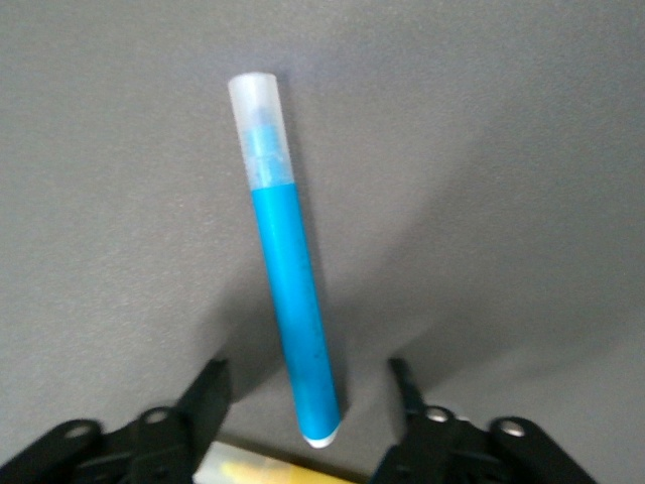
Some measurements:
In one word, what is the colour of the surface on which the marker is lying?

Grey

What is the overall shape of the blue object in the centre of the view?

A long, slender cylinder

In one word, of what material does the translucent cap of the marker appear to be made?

Plastic

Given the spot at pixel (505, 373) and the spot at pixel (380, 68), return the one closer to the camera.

spot at pixel (380, 68)

